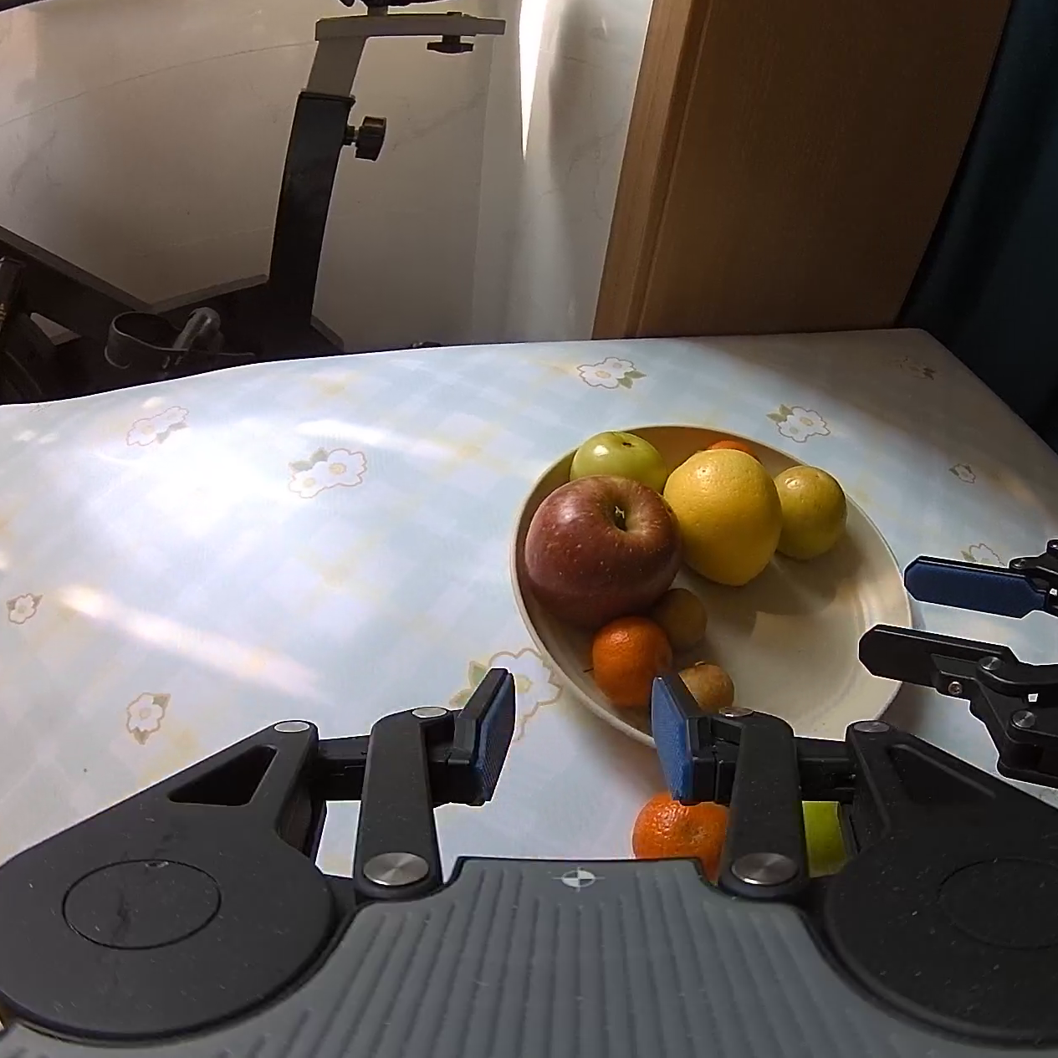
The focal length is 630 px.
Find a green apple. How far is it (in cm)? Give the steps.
Position in the image: (619, 457)
Endpoints: (574, 452), (665, 466)
Size in pixels = √((665 - 574)² + (466 - 452)²) = 92 px
Actual size ≈ 4.4 cm
Distance from the camera = focal length × actual size / size in pixels = 630 × 4.4 / 92 = 30.1 cm
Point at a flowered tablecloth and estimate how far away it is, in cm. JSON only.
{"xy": [216, 540], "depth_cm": 28.0}
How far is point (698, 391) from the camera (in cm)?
41.9
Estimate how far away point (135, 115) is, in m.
0.574
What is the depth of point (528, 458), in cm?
34.9
